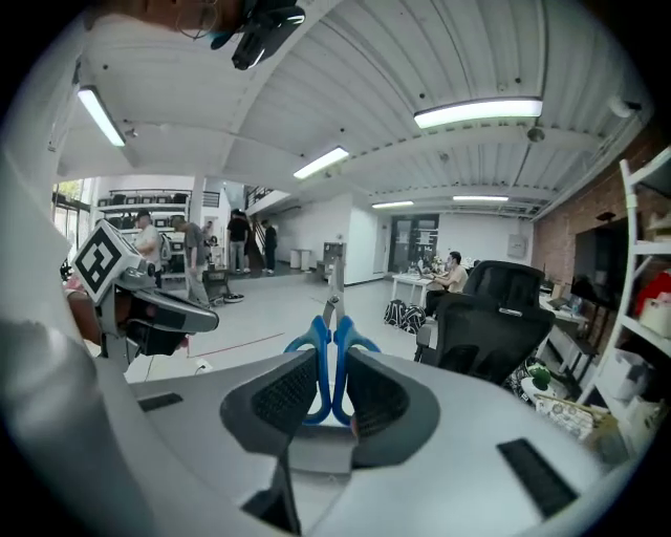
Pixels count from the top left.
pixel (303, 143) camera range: 2.1 m.
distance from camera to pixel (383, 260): 5.6 m.
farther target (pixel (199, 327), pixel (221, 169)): Pixel (221, 169).
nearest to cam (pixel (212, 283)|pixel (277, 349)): Pixel (277, 349).
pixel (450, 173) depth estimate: 2.5 m.
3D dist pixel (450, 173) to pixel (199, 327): 3.9 m.
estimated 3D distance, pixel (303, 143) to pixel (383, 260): 4.4 m.
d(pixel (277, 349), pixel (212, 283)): 2.4 m.
